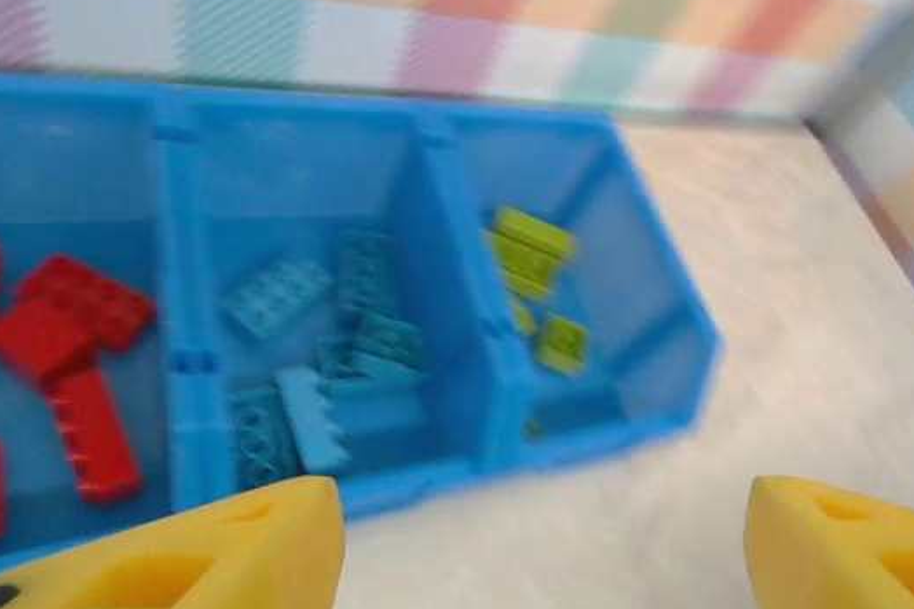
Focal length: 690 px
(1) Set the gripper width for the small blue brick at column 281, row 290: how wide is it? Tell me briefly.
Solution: I'd say 37 mm.
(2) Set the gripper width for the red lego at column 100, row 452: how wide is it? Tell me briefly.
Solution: I'd say 29 mm.
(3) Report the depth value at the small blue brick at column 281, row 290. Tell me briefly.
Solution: Its depth is about 440 mm.
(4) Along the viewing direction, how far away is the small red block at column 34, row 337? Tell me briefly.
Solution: Approximately 353 mm.
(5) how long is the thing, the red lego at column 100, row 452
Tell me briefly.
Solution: It measures roughly 68 mm.
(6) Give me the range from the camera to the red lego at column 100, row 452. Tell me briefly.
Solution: It's about 338 mm away.
